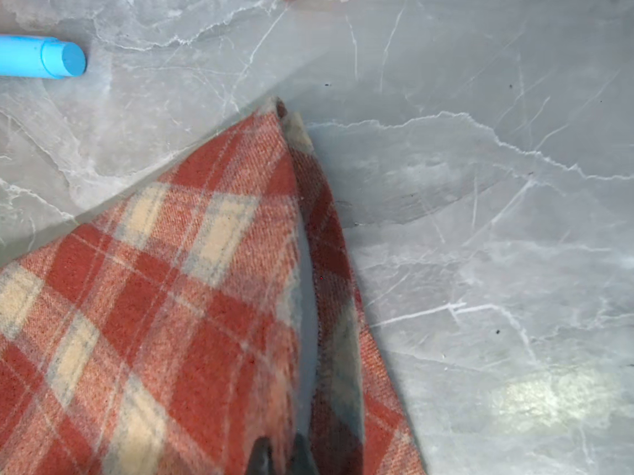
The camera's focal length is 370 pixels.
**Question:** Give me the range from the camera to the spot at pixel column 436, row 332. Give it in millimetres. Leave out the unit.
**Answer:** 220

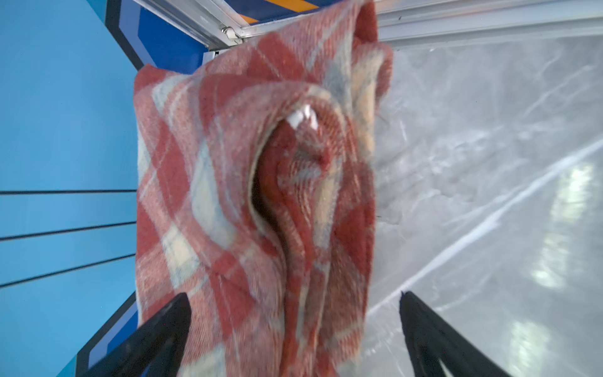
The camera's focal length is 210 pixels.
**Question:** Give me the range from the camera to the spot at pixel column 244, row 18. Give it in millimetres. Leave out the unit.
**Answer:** 260

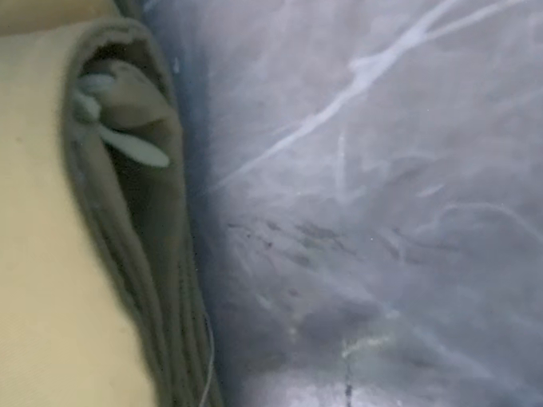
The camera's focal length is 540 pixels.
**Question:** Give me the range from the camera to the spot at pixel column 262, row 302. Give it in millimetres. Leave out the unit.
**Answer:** 114

